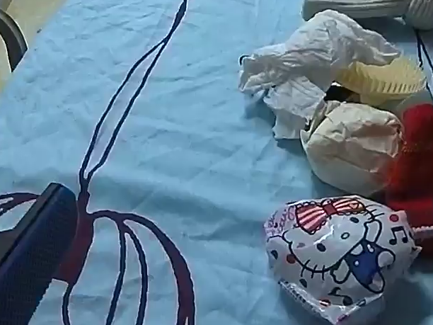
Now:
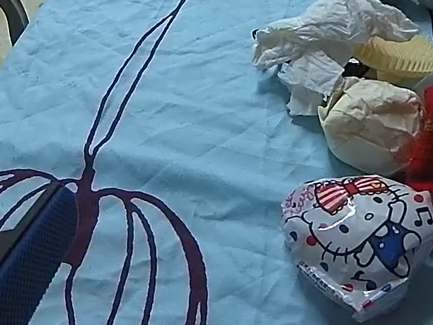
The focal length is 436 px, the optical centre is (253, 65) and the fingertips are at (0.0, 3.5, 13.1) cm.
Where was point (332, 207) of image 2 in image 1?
[311, 227]
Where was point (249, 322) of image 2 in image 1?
out of view
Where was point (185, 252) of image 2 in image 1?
[174, 270]
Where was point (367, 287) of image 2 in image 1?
[344, 302]
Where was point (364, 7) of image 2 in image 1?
[344, 33]
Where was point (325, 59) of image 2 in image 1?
[307, 84]
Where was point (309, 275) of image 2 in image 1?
[289, 291]
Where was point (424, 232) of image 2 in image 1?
[399, 250]
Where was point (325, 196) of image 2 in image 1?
[304, 216]
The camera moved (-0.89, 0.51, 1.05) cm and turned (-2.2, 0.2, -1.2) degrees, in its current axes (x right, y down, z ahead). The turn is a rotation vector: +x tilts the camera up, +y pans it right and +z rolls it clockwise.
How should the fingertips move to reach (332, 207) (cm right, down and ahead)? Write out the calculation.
Same point in image 1: (311, 227)
Lens distortion: large, but it mostly cancels out here
Without the rotation = (311, 227) rotated by (2.2, -0.2, 1.2) degrees = (306, 209)
Parallax in x = 306 - 332 = -26 px
Pixels from centre = 306 - 253 = 53 px
Depth = (focal length * move right - pixels from centre * move ahead) / parallax = (436 * (-0.89) - 53 * 1.05) / (-26) = (-388.04 - 55.65) / (-26) = -443.69 / (-26) = 17.1 cm
Right of the camera ≈ 3.2 cm
Down from the camera ≈ 5.8 cm
Offset = (right, down, depth) - fingertips = (3.2, 5.8, 17.1) - (0.0, 3.5, 13.1) = (3.2, 2.3, 4.0) cm
Between the fingers? no
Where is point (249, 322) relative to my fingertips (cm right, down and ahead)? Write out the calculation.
Same point in image 1: out of view, so can't triangulate
Depth by eye ≈ 14.8 cm
Right of the camera ≈ -0.2 cm
Down from the camera ≈ 9.9 cm
Offset = (right, down, depth) - fingertips = (-0.2, 9.9, 14.8) - (0.0, 3.5, 13.1) = (-0.2, 6.4, 1.7) cm
Between the fingers? no
